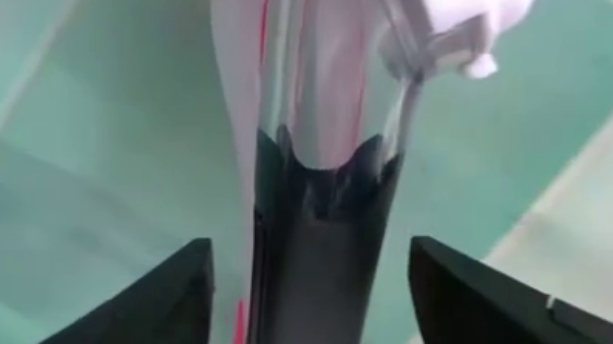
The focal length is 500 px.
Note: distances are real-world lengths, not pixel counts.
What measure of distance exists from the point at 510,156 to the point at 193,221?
11.2 cm

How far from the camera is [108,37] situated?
0.159 m

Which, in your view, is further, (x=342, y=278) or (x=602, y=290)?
(x=602, y=290)

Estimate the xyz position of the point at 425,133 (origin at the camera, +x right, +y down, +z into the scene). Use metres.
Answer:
(0.040, -0.013, 0.175)

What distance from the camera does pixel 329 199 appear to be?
107 mm

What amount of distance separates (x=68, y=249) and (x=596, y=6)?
196 millimetres

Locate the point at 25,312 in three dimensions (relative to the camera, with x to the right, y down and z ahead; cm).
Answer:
(-10.4, 5.2, 17.8)

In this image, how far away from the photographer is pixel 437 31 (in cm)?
8.5

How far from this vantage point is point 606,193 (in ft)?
0.603

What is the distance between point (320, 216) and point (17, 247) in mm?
125

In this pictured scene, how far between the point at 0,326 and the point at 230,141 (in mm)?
112

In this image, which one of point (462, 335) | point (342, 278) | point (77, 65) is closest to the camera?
point (462, 335)

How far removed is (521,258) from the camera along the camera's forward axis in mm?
187

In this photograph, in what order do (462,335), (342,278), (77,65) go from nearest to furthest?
(462,335)
(342,278)
(77,65)

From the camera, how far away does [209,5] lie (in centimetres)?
15.9

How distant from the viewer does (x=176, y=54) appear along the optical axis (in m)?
0.162

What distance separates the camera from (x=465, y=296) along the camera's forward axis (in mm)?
84

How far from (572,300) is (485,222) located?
47 mm

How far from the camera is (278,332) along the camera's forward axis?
116mm

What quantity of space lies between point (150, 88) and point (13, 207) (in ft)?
0.213

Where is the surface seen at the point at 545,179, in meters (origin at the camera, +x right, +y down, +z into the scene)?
(0.084, 0.003, 0.181)

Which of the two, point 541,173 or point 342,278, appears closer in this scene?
point 342,278
